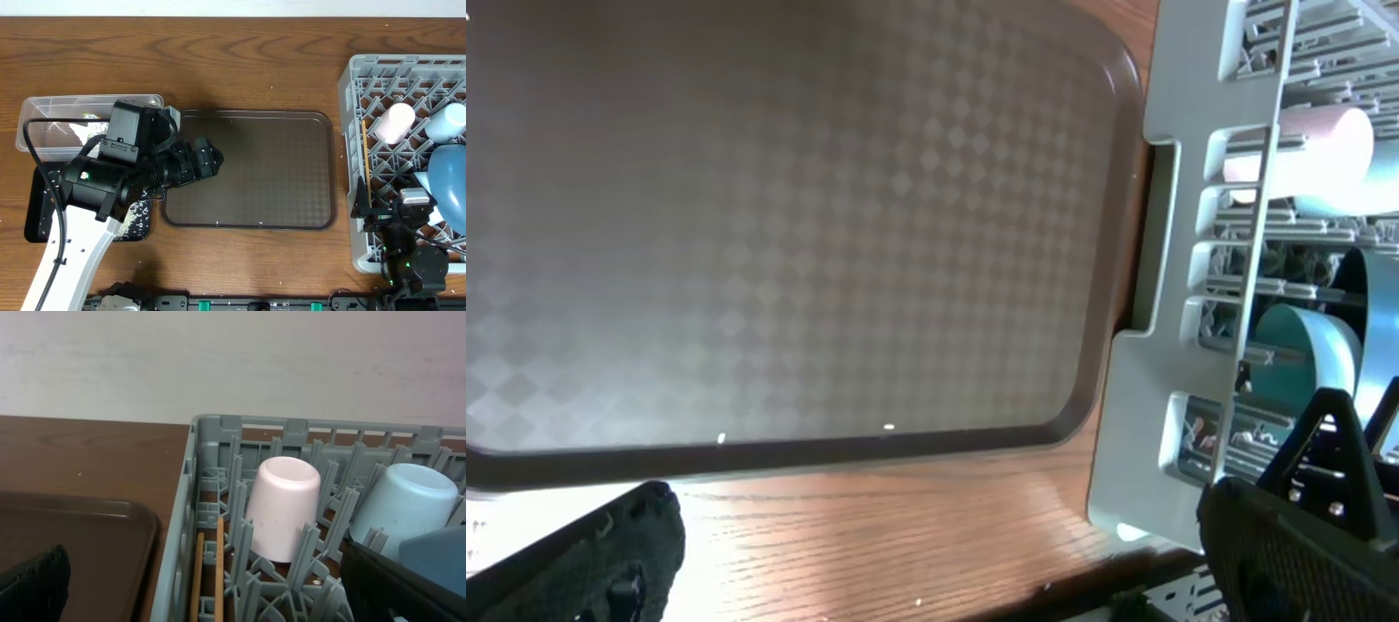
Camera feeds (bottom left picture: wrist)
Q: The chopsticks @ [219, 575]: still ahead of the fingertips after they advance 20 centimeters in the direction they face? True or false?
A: False
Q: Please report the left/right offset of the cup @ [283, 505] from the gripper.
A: About 7 centimeters to the right.
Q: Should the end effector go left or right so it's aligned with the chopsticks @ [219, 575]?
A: Right, judging by the image.
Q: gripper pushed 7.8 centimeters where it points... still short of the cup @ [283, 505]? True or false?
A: True
